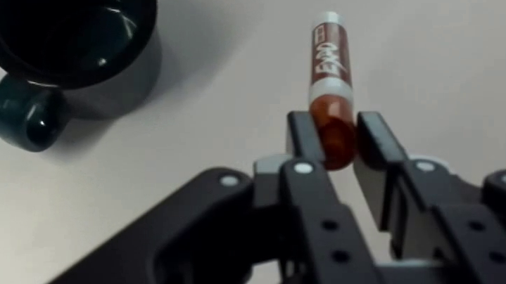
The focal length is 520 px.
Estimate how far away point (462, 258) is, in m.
0.089
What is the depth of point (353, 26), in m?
0.413
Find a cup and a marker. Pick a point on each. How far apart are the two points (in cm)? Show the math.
Cup: at (122, 72), depth ≈ 28.9 cm
Marker: at (330, 59), depth ≈ 18.9 cm
Gap in the image plane ≈ 9.9 cm
Depth gap = 28.9 - 18.9 = 10.0 cm
Distance = √(gap in the image plane² + depth gap²) = √(9.9² + 10.0²) = 14.1 cm
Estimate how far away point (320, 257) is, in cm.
8.8
